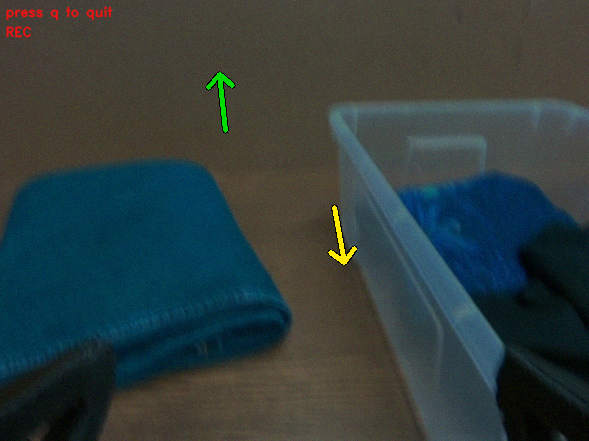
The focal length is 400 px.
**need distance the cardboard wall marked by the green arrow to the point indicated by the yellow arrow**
320 mm

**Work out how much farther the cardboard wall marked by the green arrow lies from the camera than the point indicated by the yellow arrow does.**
140 mm

